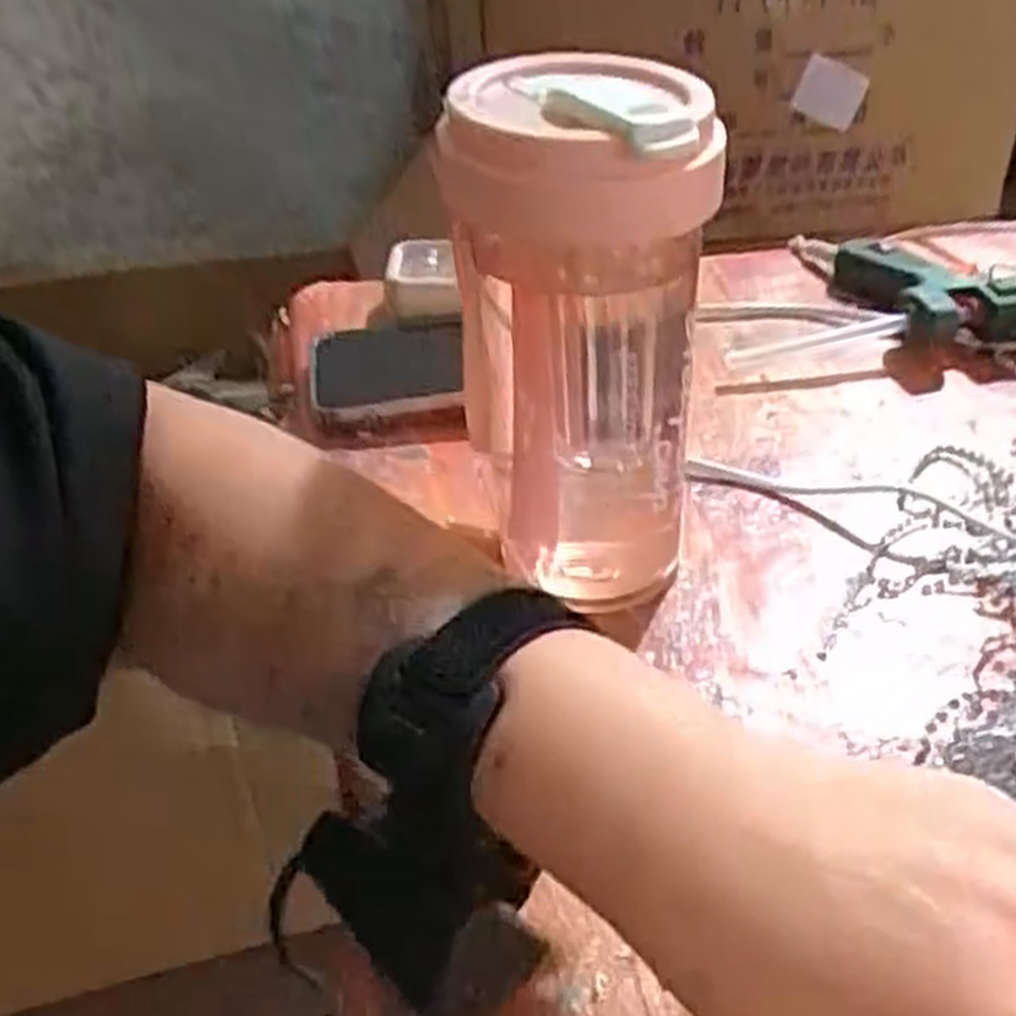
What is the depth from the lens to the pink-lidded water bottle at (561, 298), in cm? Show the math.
Edges: (585, 53), (585, 613)
Real span parallel to the image plane ~ 19.6 cm
Span in pixels = 613 - 53 = 560 px
Focal length ~ 1060 px
Distance from the camera = focal length * real span / span in pixels = 1060 * 19.6 / 560 = 37.1 cm
